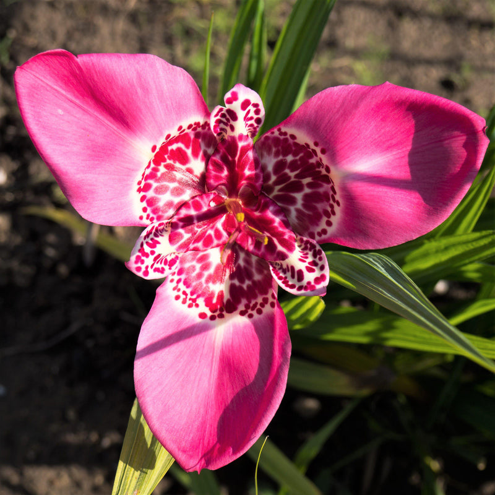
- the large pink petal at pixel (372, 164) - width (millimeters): 43
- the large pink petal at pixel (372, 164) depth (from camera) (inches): 7.7
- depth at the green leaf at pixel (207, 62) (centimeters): 23.9
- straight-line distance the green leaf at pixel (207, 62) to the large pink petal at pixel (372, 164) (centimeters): 7.5
